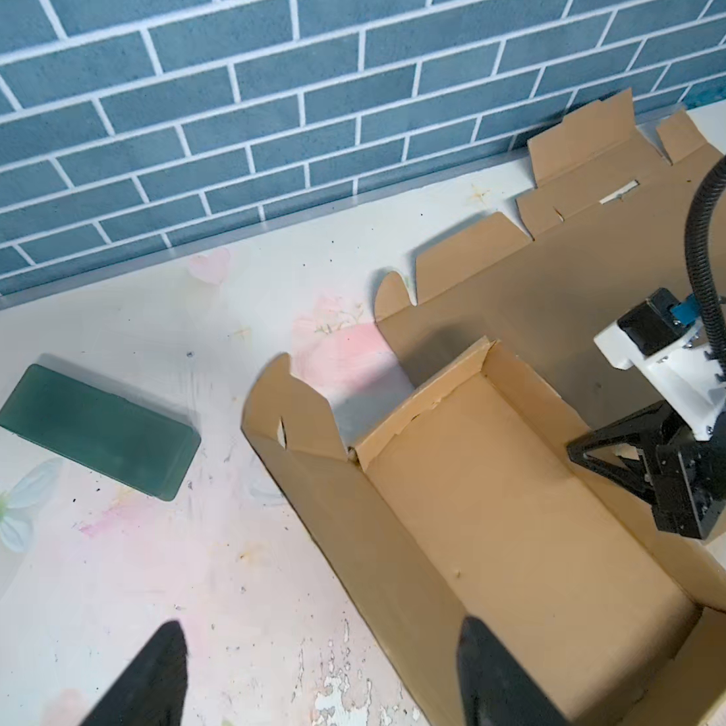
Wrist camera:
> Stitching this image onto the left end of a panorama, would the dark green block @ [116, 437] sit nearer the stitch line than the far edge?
no
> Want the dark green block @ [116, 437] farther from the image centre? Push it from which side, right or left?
right
